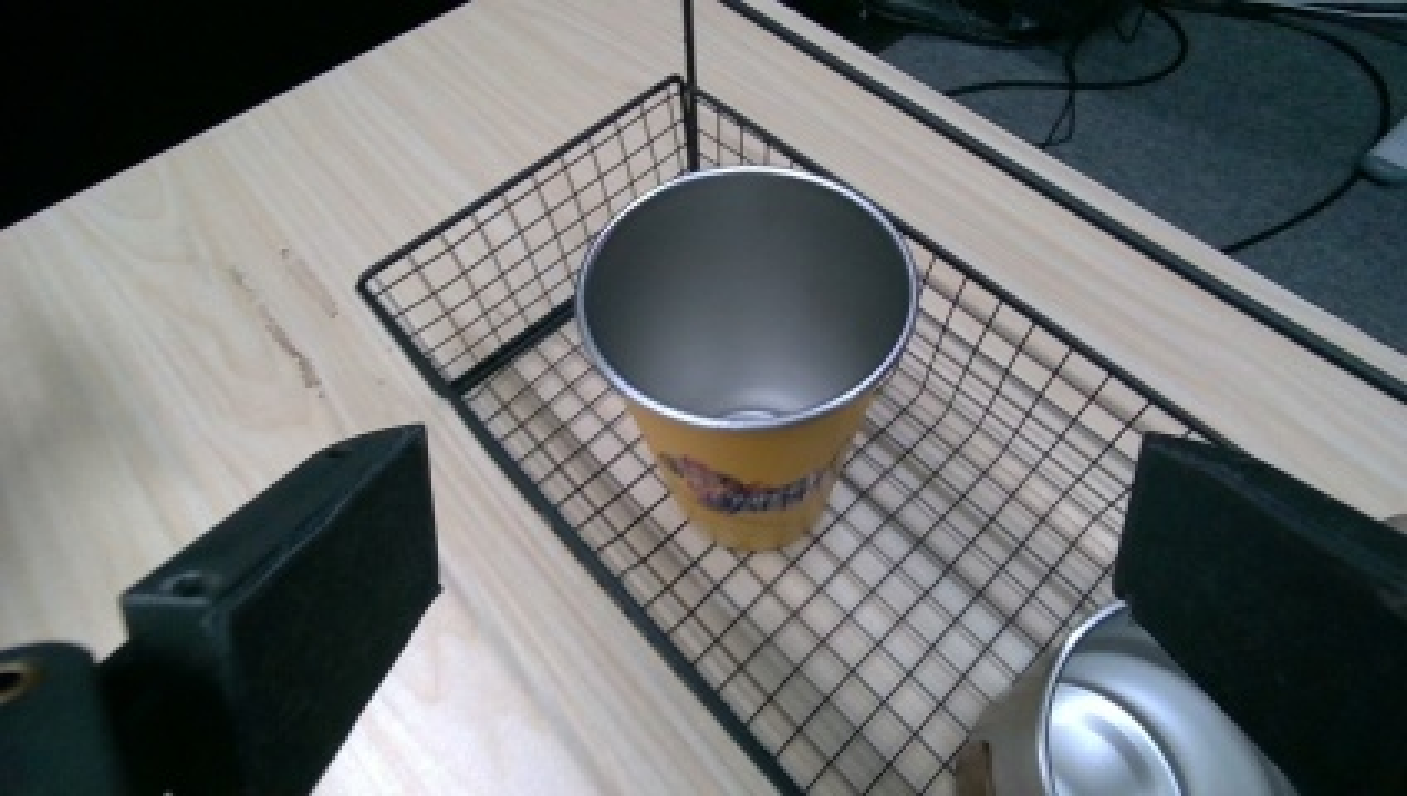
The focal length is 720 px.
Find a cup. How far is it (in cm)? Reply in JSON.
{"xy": [748, 283], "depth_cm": 23.6}
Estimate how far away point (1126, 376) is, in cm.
20.6
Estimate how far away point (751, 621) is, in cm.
24.8
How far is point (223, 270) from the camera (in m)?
0.34
